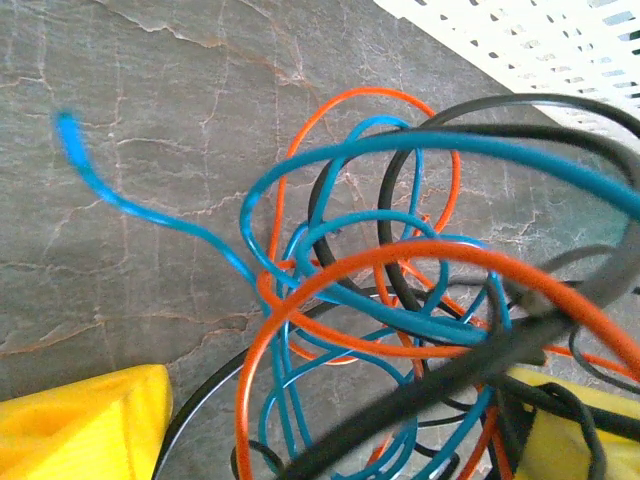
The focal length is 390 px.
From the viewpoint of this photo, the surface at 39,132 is 0.089 metres away.
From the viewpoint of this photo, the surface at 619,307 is 0.235 metres away.
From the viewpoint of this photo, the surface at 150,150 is 0.102 metres away.
